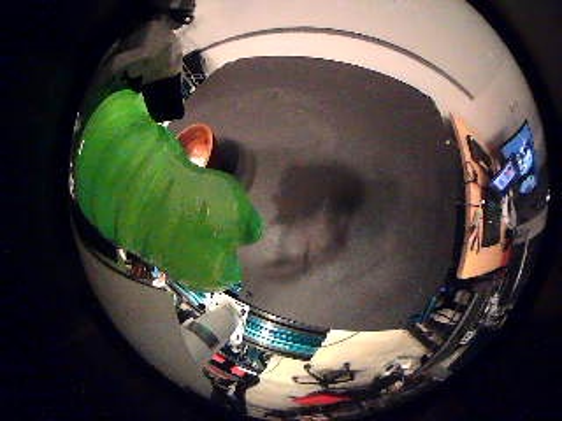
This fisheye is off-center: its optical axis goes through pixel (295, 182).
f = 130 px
**Question:** The dark grey mat at x=352, y=123 — depth, in inches? Roughly is fine.
**Answer:** Roughly 14 inches.

**Question:** From where this photo was taken, how far away is the orange cup at x=197, y=144, in inches? Roughly is fine.
**Answer:** 11 inches, roughly.

**Question:** Depth comparison between the spot at x=320, y=83 and the spot at x=424, y=165: which is farther?
**Answer:** Probably the spot at x=320, y=83.

**Question:** Which is further into the scene, the spot at x=250, y=111 or the spot at x=346, y=155?
**Answer:** I think the spot at x=250, y=111.

